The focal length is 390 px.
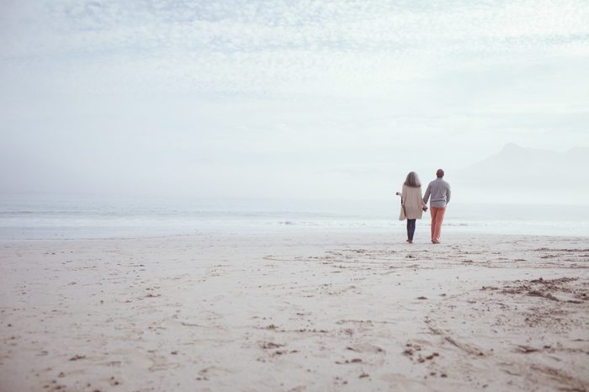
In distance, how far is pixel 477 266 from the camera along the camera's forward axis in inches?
297

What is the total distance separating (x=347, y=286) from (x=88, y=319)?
3380mm

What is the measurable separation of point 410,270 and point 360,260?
155 centimetres

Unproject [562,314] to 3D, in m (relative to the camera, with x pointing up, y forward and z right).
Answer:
(-1.28, 4.26, 2.90)

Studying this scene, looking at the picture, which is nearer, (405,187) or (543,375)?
(543,375)

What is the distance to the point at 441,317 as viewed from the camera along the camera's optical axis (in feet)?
14.0

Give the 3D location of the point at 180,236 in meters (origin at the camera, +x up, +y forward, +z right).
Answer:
(-1.55, 14.98, -4.34)

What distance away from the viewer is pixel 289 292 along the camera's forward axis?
546cm

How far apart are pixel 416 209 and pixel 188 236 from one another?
8403 mm

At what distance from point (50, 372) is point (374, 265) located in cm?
582

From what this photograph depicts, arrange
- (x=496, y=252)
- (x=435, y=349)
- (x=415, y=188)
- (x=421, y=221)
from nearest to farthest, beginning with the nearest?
(x=435, y=349)
(x=496, y=252)
(x=415, y=188)
(x=421, y=221)

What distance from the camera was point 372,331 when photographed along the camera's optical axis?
384 cm

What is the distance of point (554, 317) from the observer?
4.16 metres

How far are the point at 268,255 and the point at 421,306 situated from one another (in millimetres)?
5142

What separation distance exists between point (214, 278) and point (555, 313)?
477 cm

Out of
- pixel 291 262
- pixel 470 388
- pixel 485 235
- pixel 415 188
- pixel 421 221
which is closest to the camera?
pixel 470 388

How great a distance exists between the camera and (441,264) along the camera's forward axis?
25.5 ft

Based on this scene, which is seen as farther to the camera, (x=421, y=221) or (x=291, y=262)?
(x=421, y=221)

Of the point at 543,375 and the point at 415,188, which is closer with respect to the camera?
the point at 543,375

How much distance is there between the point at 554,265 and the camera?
7.57 meters

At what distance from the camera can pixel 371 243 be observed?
12.2 metres

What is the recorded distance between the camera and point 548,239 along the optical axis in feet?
44.3

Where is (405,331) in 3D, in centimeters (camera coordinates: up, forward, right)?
(-132, 383, 109)
